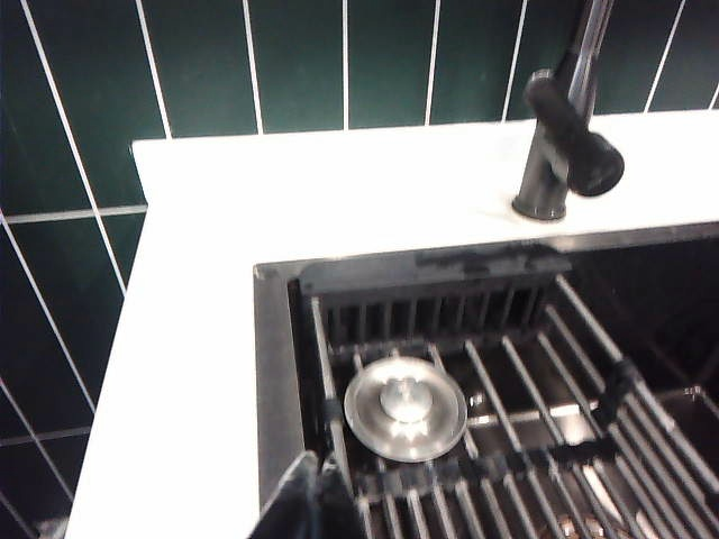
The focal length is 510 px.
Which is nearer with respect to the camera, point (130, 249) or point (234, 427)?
point (234, 427)

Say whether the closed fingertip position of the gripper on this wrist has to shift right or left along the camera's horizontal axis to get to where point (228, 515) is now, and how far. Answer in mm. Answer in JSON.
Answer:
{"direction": "left", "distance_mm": 56}

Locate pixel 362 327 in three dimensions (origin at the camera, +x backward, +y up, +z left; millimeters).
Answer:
(-399, -44, 5)

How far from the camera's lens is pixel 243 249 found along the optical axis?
41.3 centimetres

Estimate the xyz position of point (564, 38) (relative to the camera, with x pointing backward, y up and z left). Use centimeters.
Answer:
(-45.6, 20.6, -17.4)

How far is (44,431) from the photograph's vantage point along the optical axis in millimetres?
619

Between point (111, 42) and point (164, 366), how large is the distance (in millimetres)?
254

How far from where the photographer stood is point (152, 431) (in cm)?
27.4

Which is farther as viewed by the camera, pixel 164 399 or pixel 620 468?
pixel 620 468

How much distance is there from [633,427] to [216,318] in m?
0.281

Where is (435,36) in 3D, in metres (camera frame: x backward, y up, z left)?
(-0.434, 0.199, -0.056)

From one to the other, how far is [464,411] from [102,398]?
229 mm

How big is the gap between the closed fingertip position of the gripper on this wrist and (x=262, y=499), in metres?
0.171

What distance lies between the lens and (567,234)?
0.441m

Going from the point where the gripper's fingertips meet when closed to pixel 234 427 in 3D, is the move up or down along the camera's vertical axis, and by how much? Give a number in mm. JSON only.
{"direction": "down", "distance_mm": 47}

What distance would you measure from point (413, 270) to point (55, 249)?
341mm

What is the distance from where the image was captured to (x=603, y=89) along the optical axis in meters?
0.501

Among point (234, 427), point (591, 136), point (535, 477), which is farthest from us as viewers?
point (591, 136)

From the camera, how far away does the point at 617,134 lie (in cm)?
52.9

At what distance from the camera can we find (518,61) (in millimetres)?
461

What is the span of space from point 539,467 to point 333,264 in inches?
7.89

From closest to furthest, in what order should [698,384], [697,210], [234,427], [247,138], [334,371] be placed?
[234,427] < [334,371] < [247,138] < [697,210] < [698,384]

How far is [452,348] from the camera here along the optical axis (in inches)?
16.77

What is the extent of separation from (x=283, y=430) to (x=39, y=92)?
331mm

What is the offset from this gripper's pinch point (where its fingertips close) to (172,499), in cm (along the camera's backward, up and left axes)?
(-14.9, -7.1, 8.4)

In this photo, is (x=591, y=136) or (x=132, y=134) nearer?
(x=591, y=136)

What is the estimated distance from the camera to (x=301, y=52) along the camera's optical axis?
0.420 meters
